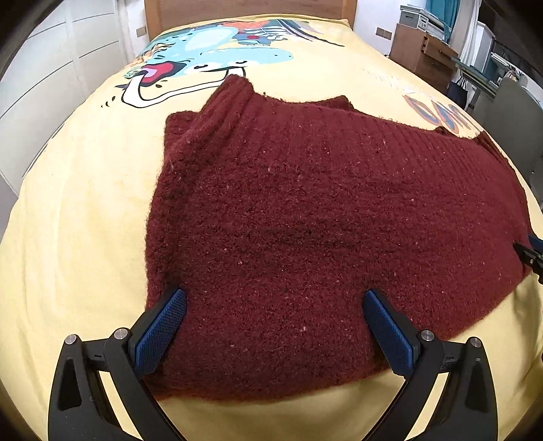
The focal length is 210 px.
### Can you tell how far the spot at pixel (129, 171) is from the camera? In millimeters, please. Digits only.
159

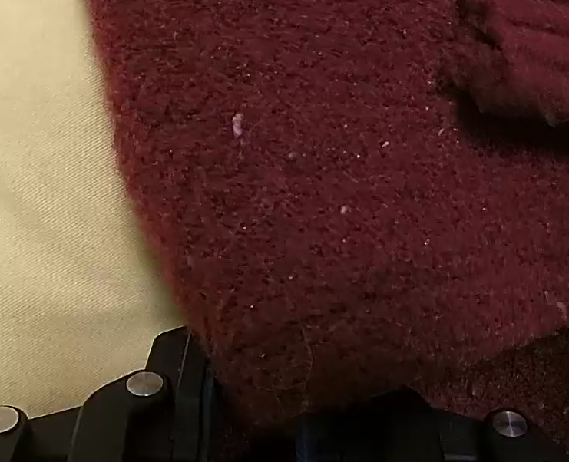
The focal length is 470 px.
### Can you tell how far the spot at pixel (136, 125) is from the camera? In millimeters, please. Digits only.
90

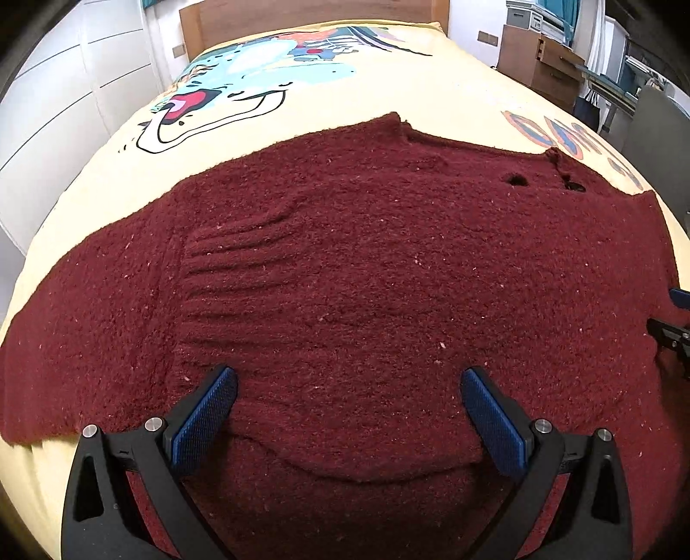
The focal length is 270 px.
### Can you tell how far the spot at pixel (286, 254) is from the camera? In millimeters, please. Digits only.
132

